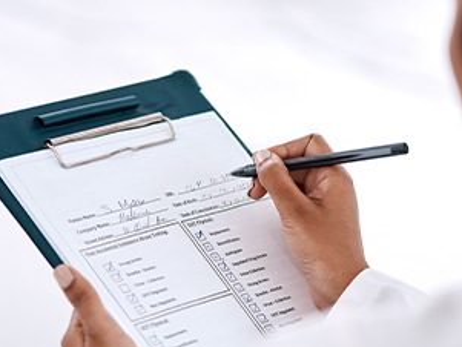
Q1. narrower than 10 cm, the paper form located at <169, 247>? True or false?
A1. False

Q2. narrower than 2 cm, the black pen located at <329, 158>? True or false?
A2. True

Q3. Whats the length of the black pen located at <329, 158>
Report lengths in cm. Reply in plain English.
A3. I'd put the black pen located at <329, 158> at 14.9 cm.

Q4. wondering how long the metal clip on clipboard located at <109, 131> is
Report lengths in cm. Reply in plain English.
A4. 10.5 cm or so.

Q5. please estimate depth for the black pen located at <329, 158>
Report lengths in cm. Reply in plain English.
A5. It's roughly 108.7 cm from the lens.

